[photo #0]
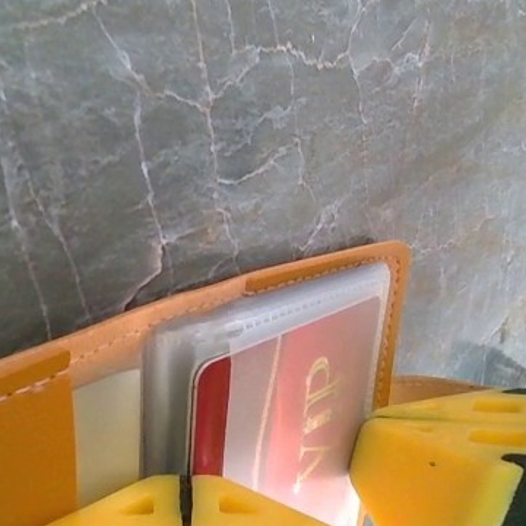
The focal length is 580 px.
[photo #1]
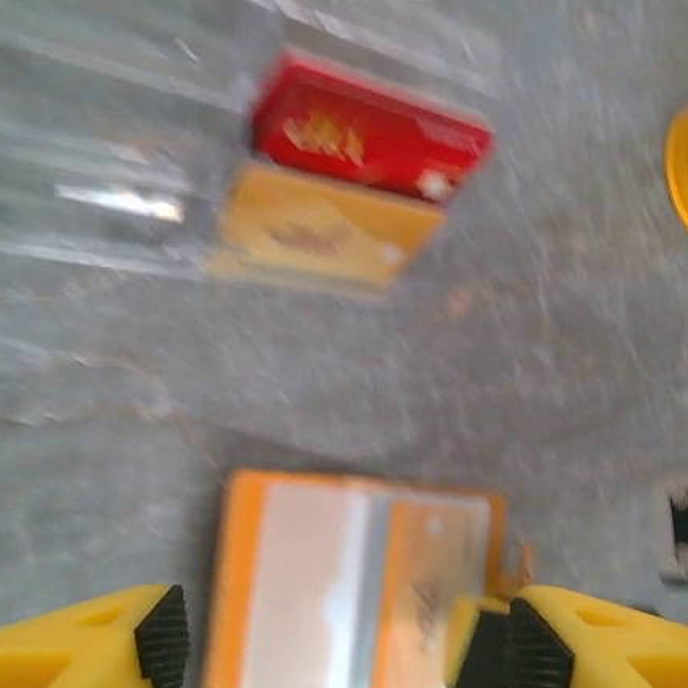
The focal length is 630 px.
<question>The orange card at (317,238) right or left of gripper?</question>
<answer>left</answer>
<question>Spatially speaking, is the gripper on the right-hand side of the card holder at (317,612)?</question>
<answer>yep</answer>
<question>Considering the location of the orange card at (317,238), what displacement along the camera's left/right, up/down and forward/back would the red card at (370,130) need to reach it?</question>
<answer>left by 2.0 centimeters, down by 3.1 centimeters, forward by 2.8 centimeters</answer>
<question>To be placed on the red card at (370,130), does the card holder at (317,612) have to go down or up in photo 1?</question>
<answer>up</answer>
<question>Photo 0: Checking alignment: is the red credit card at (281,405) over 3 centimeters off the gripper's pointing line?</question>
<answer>nope</answer>
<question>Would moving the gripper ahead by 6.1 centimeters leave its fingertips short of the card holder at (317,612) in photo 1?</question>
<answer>yep</answer>
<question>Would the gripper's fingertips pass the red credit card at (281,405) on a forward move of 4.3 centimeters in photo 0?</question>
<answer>yep</answer>
